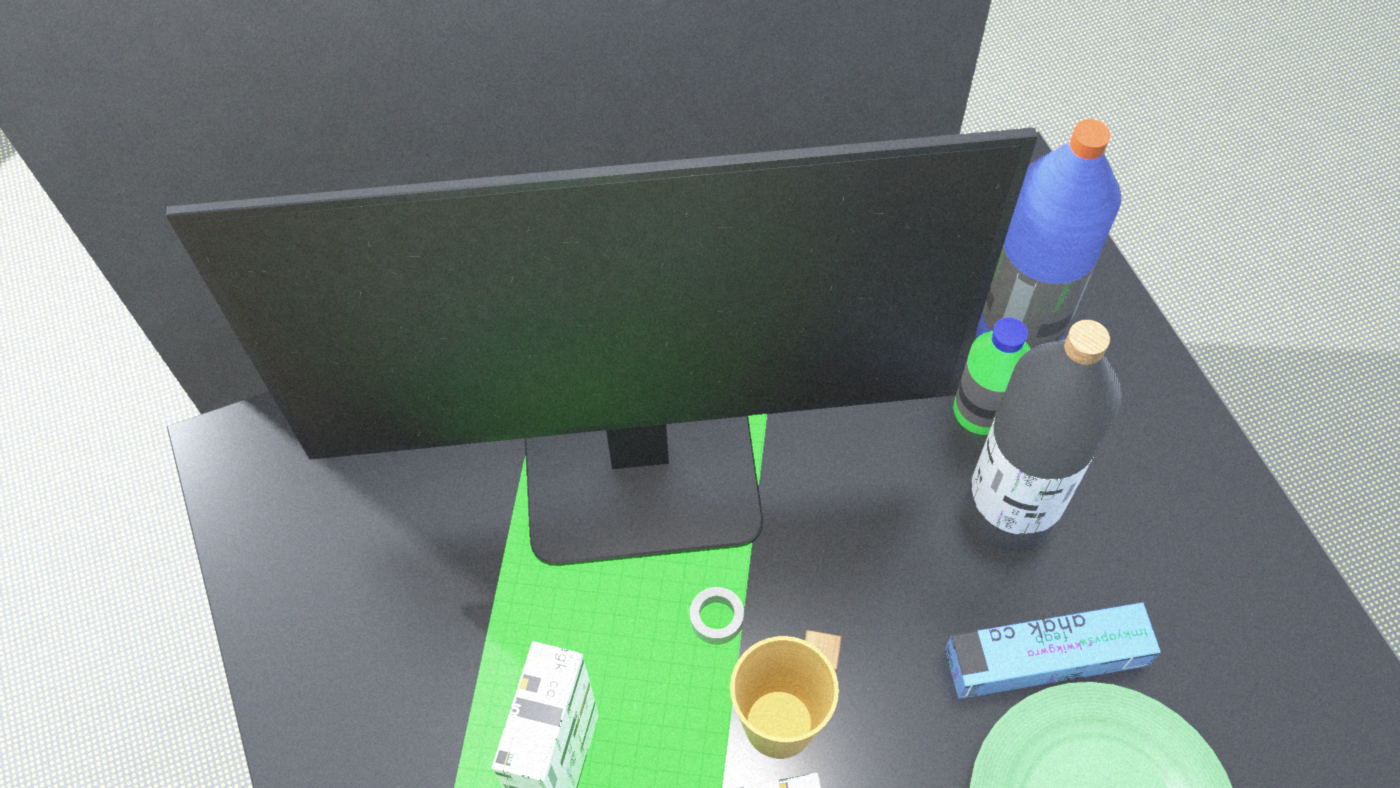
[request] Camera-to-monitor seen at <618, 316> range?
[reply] 1047 mm.
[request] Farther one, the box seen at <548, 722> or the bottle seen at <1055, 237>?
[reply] The bottle.
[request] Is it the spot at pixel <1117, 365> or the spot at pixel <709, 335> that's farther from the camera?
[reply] The spot at pixel <1117, 365>.
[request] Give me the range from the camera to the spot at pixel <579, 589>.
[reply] 1251 mm.
